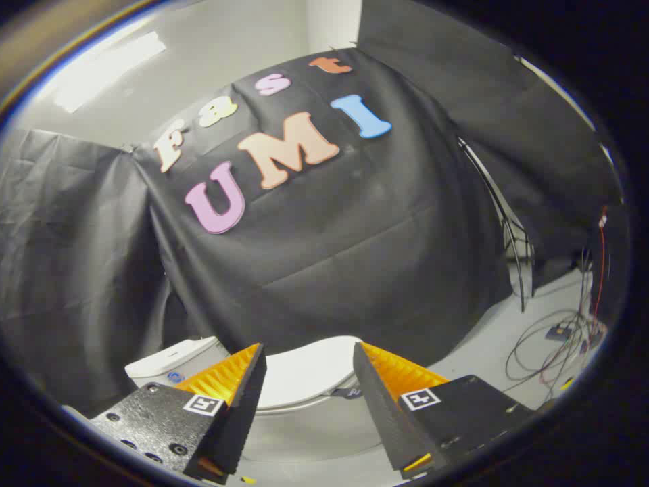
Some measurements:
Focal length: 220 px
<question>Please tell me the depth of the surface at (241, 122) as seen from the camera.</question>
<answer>I'd say 33.0in.</answer>
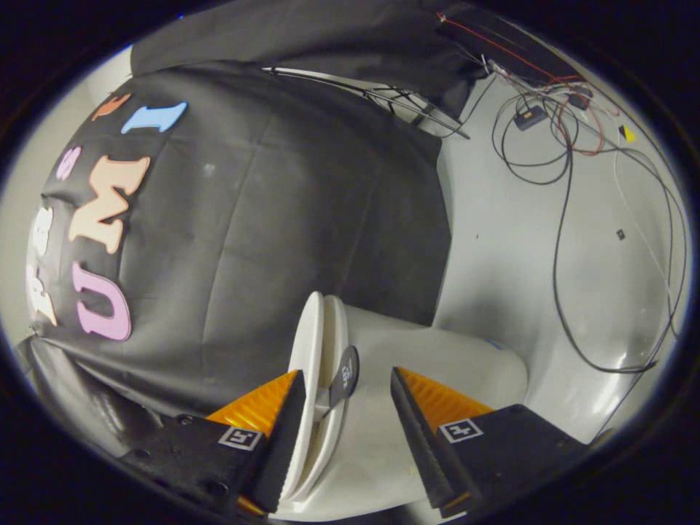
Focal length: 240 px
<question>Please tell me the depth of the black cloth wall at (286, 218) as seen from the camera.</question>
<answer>I'd say 21.0in.</answer>
